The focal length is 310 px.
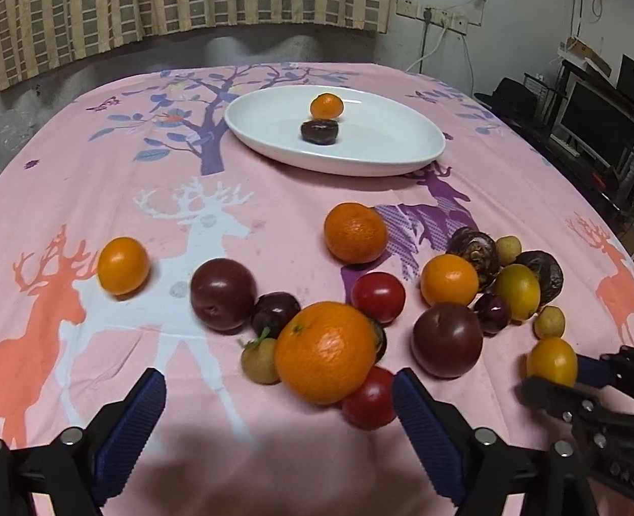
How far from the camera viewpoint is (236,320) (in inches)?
6.27

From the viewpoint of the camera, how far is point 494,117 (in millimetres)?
525

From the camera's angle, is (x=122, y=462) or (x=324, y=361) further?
(x=324, y=361)

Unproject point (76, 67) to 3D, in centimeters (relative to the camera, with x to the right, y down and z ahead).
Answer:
(-81.0, -72.3, 70.1)

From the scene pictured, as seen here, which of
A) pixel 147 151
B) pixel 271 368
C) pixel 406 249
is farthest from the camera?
pixel 147 151

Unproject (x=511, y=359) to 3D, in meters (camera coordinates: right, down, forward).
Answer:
(0.135, 0.064, 0.174)

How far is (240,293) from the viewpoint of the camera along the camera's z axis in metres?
0.157

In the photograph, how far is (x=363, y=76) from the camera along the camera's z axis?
598 millimetres

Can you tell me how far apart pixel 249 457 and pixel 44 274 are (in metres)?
0.198

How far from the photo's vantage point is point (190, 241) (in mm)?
215

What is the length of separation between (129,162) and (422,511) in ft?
1.274

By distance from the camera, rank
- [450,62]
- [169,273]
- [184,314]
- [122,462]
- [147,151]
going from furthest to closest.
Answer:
[450,62] → [147,151] → [169,273] → [184,314] → [122,462]

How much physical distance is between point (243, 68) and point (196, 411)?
0.633 meters

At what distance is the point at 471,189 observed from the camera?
0.314m

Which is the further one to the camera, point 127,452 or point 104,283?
point 104,283

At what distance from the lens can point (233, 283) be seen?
0.513ft

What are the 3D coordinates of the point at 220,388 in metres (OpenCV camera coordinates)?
(-0.049, 0.066, 0.145)

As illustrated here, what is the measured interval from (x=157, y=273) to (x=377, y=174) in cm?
20.1

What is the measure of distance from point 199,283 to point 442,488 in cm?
14.1

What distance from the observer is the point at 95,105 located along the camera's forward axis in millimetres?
416

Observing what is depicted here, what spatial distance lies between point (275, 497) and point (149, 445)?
0.067 metres

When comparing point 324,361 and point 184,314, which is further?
point 184,314

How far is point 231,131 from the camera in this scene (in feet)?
1.122
